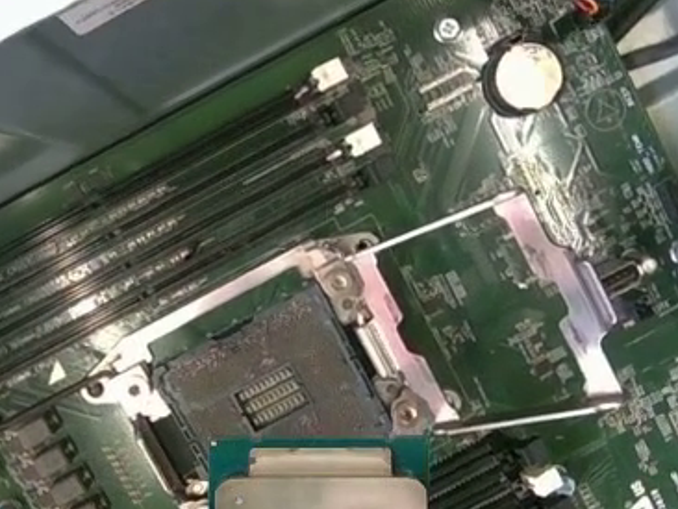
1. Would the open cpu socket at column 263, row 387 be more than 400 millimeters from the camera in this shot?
No.
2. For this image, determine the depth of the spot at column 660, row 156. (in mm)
238 millimeters.
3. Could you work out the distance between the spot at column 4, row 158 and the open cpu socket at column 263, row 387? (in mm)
102 millimeters.
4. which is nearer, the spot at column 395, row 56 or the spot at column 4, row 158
The spot at column 4, row 158.
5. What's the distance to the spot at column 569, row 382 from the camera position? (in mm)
240 millimeters.
